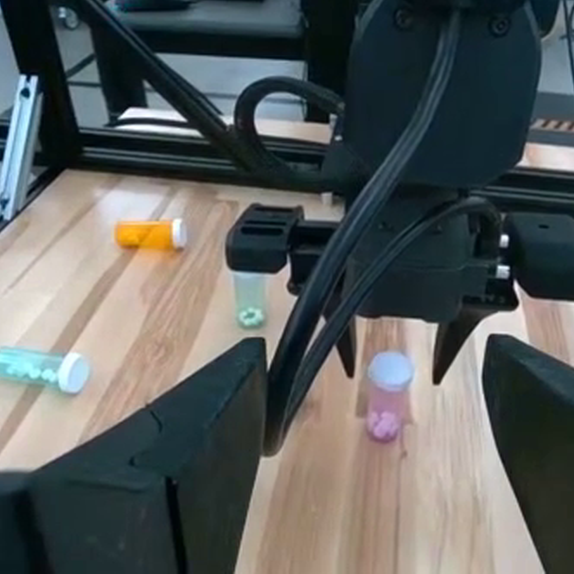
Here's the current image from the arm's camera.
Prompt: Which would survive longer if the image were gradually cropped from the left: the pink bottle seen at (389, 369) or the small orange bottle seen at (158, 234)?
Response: the pink bottle

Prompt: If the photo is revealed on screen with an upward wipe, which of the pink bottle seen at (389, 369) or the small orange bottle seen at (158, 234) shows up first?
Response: the pink bottle

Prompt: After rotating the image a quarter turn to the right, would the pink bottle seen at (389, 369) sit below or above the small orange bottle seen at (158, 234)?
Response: below

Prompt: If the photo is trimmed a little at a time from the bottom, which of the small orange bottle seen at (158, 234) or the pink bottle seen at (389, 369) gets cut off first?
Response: the pink bottle

